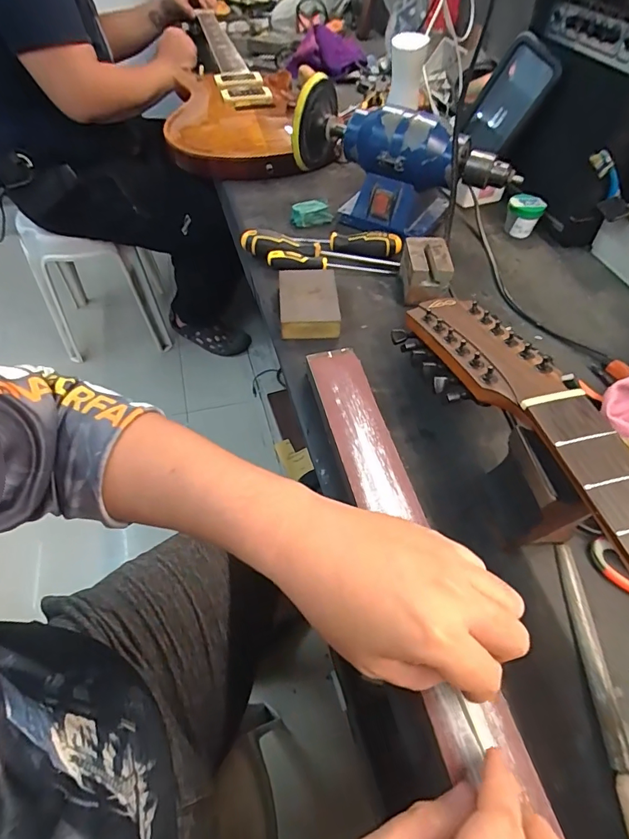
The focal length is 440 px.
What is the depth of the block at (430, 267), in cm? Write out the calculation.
Edge pixels: (415, 237), (415, 305)
Actual span ≈ 8.6 cm
Span in the image = 305 − 237 = 68 px
Distance from the camera = focal length × actual span ÷ span in the image = 440 × 8.6 ÷ 68 = 55.6 cm
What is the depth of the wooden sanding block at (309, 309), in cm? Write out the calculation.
Edge pixels: (309, 270), (309, 339)
Actual span ≈ 8.5 cm
Span in the image = 339 − 270 = 69 px
Distance from the camera = focal length × actual span ÷ span in the image = 440 × 8.5 ÷ 69 = 54.2 cm
